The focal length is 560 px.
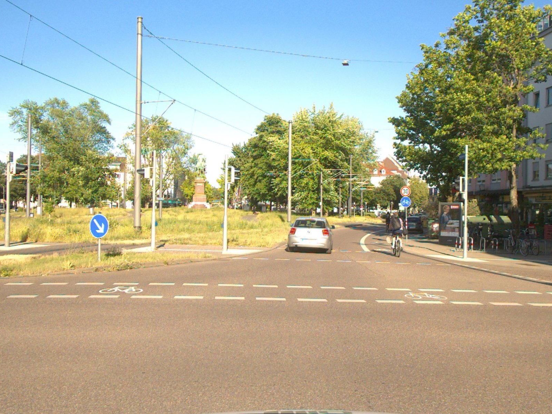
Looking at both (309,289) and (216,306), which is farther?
(309,289)

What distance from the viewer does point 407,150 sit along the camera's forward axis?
40461mm

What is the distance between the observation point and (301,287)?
11369mm

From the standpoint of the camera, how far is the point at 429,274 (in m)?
15.1

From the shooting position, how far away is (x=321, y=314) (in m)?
8.27

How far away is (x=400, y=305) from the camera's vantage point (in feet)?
30.6

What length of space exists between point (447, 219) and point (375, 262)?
14716 mm

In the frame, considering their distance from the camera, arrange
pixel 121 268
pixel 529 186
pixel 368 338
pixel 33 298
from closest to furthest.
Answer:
pixel 368 338, pixel 33 298, pixel 121 268, pixel 529 186

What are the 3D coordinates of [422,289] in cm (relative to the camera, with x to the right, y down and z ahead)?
(305, 163, 1160)

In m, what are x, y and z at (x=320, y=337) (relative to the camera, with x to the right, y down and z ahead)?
(0.54, 1.48, 6.66)

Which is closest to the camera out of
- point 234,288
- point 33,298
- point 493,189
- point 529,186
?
point 33,298

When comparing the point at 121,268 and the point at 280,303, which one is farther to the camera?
the point at 121,268

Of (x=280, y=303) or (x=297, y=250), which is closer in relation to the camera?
(x=280, y=303)

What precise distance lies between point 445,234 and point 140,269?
71.8ft

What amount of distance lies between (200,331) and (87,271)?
7.50 meters

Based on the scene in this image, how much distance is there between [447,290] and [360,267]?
4955 millimetres

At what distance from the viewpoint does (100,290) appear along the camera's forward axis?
33.6ft

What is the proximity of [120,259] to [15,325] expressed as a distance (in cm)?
828

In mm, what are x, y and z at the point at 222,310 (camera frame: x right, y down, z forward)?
(-804, 1483, 8377)

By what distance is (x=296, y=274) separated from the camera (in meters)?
13.9

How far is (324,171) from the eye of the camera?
79.1m

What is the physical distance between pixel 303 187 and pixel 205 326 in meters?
73.2

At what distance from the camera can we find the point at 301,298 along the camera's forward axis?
32.1 ft
